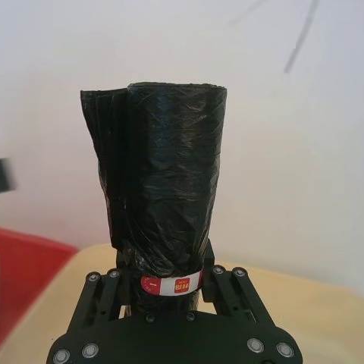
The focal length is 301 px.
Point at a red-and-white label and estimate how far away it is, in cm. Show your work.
Position in the image: (171, 284)
Opposite edges: (142, 288), (200, 282)
Size in the image = sqrt((200 - 142)^2 + (288 - 282)^2) = 58 px
Actual size: about 2.7 cm
Depth = focal length * actual size / size in the image = 301 * 2.7 / 58 = 14.0 cm
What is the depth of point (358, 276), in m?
0.404
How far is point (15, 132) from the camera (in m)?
0.413
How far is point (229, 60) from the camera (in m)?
0.348
